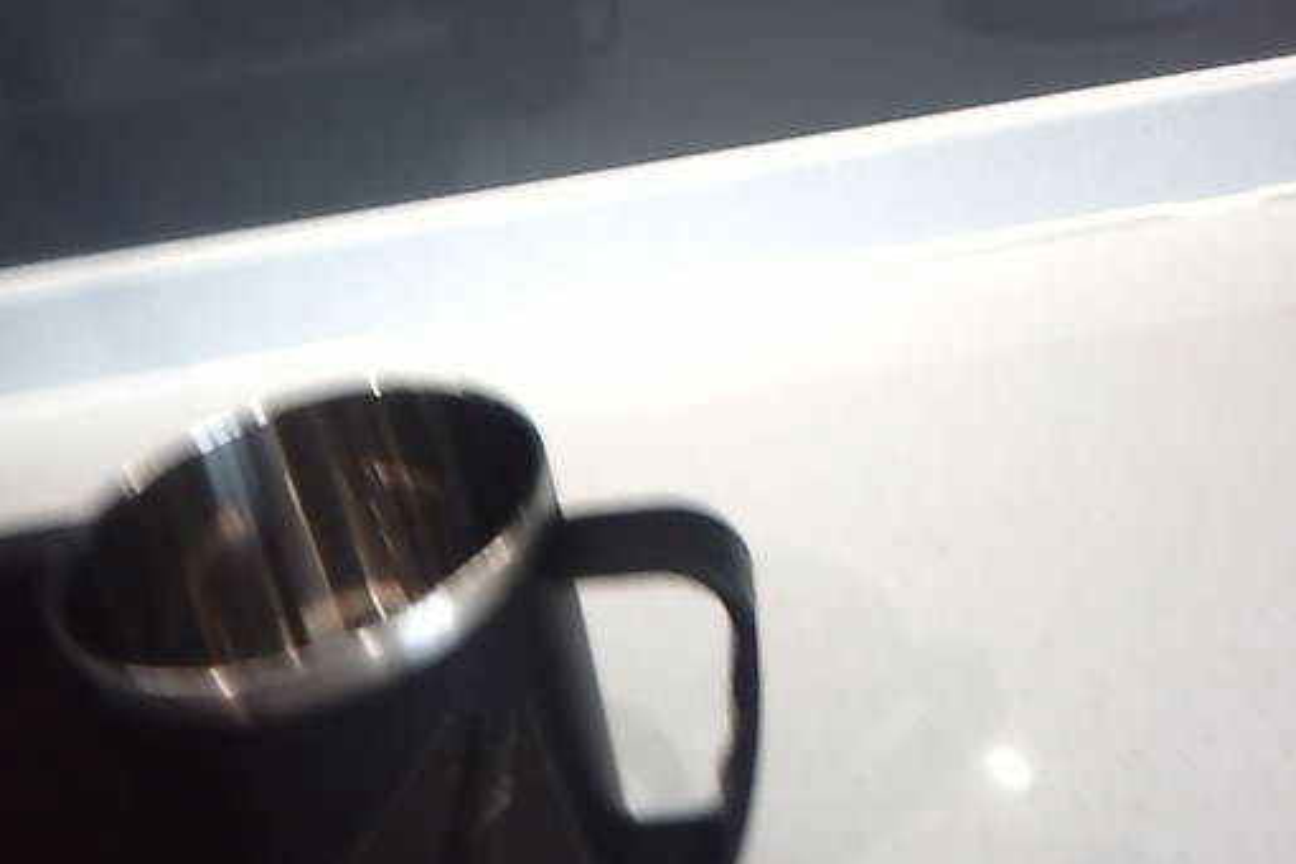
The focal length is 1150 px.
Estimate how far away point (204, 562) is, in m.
0.220
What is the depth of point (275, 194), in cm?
49.6
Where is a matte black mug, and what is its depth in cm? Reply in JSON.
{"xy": [318, 613], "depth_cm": 23.8}
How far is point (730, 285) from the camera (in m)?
0.501
